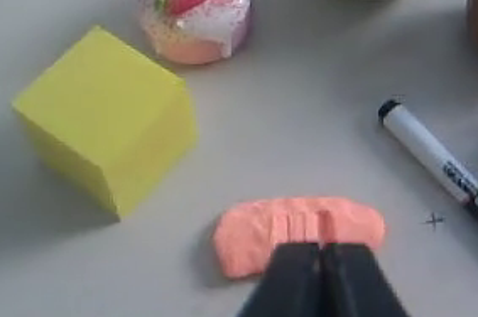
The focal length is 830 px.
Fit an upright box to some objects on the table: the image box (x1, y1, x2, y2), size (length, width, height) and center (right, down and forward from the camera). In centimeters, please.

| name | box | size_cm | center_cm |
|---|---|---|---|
| yellow cube | [14, 27, 198, 218] | [6.4, 6.3, 6.0] | [-6.5, -1.4, 43.6] |

